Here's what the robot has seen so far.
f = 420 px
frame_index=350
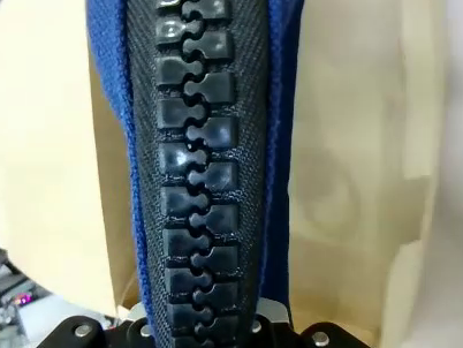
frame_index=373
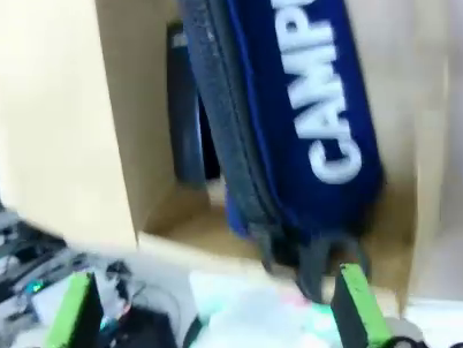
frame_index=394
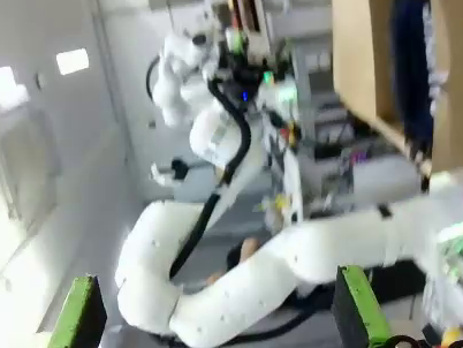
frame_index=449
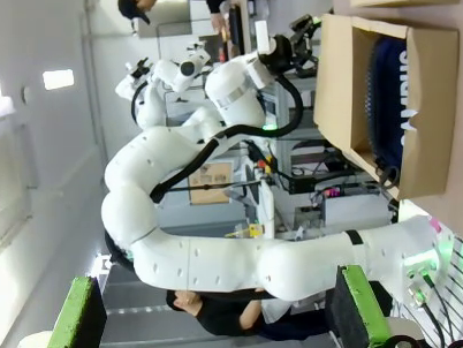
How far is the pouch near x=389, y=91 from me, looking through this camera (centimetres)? 59.8
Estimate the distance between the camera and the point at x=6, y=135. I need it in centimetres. 281.6
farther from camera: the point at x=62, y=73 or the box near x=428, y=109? point at x=62, y=73
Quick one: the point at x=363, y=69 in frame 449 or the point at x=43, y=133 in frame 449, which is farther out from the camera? point at x=43, y=133 in frame 449
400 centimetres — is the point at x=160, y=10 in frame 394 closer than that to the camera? No
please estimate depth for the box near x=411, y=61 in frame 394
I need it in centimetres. 52.3
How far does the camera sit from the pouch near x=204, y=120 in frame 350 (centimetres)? 6.9
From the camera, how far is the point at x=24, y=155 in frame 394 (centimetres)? 280.7
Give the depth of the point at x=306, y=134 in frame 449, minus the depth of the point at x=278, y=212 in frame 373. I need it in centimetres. 207.7
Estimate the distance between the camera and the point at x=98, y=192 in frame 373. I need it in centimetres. 28.3
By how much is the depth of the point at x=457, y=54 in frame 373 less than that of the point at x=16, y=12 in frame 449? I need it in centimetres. 292.0
